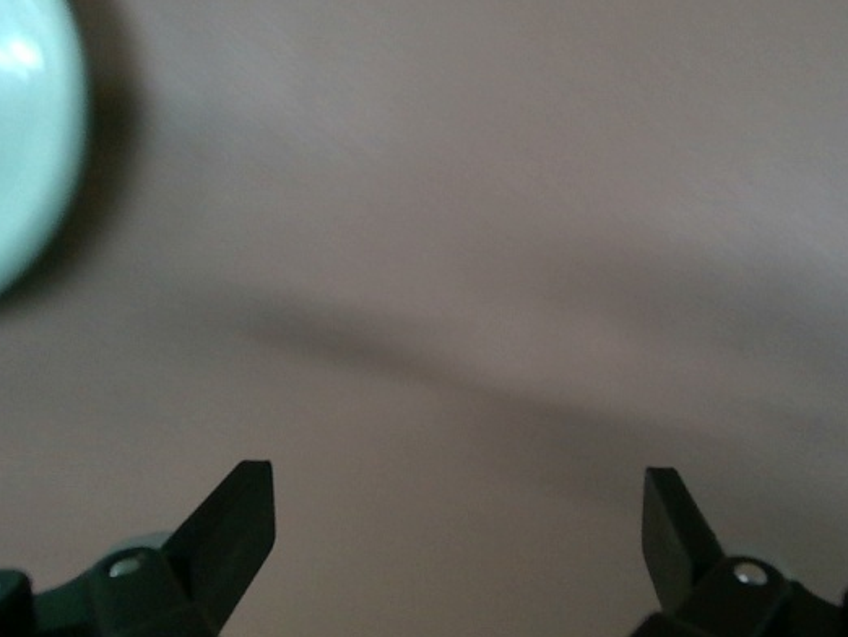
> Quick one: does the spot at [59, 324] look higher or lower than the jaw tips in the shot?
Higher.
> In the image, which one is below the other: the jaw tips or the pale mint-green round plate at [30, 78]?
The jaw tips.
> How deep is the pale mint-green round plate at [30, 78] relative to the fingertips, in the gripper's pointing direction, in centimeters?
9.7 cm.
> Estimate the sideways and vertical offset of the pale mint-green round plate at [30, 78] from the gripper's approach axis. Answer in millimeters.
Left 178 mm and up 128 mm.
